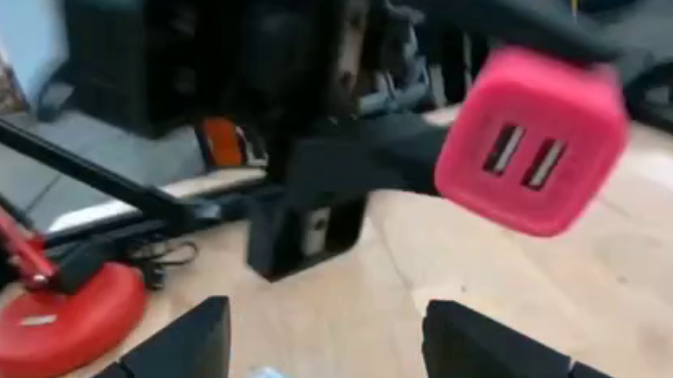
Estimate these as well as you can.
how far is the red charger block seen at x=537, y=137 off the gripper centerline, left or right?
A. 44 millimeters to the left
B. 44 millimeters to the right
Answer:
B. 44 millimeters to the right
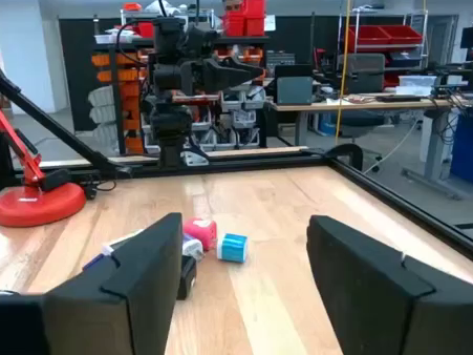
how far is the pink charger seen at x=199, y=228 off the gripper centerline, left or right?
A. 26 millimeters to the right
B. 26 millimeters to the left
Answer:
B. 26 millimeters to the left
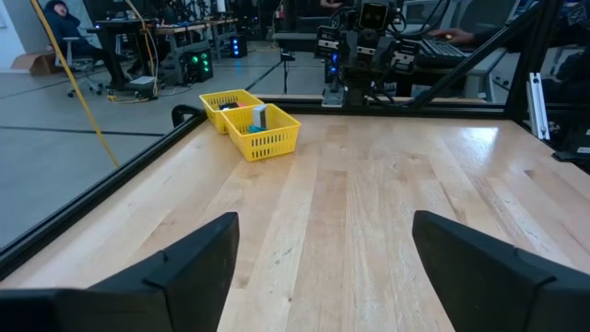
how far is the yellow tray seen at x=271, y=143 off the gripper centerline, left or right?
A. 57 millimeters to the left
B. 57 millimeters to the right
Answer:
A. 57 millimeters to the left
